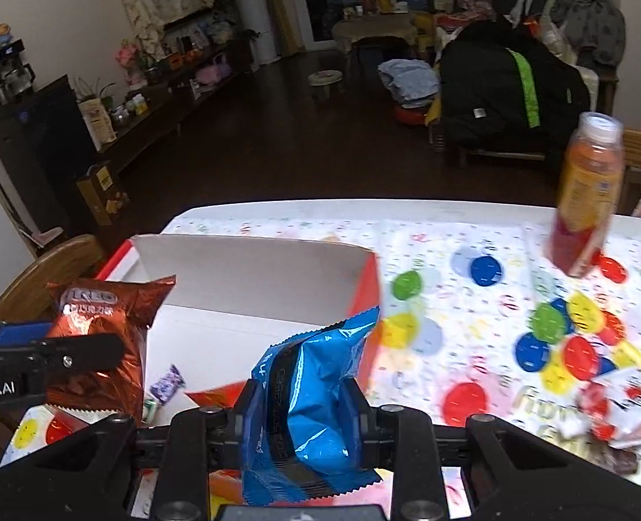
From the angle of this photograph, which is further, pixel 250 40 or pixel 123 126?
pixel 250 40

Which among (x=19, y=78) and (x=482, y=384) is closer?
(x=482, y=384)

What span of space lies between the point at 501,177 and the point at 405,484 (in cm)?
206.8

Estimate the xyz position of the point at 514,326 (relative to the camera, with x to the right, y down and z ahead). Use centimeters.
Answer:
(20.4, 6.6, 39.8)

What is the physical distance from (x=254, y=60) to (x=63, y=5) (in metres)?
2.49

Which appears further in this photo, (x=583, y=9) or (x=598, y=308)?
(x=583, y=9)

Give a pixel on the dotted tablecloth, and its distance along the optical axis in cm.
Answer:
[467,275], 46.4 cm

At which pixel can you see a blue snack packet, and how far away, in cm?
(311,398), 12.9 cm

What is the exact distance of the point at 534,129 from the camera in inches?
65.58

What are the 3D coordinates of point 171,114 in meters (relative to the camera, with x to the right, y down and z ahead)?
(-1.136, -1.142, 2.945)

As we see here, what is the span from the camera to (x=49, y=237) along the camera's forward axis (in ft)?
6.75

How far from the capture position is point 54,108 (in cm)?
182.6

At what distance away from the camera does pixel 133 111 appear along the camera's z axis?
265.7 centimetres

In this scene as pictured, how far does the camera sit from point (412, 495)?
2.34 inches

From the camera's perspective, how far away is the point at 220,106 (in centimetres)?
347.3

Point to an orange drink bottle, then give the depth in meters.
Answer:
(583,197), 0.375 meters

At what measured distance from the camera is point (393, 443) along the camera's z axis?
9.0 centimetres

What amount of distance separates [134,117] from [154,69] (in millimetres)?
544

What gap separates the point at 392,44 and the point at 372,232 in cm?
307.9

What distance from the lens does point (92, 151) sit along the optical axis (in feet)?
7.04
